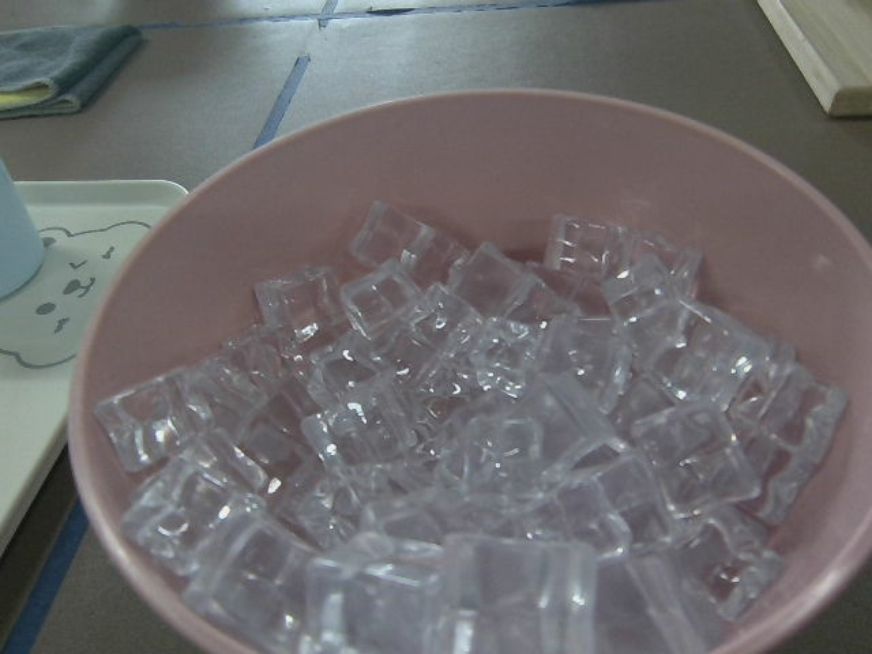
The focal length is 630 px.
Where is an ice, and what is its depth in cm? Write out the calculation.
Pixel: (519, 596)
Edges: (445, 593), (595, 598)
Size in the image = √((595 − 445)² + (598 − 593)²) = 150 px
Physical size ≈ 2.7 cm
Depth = focal length × physical size ÷ size in the image = 630 × 2.7 ÷ 150 = 11.3 cm
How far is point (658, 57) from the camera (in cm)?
43.2
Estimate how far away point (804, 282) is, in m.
0.18
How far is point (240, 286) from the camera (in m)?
0.22
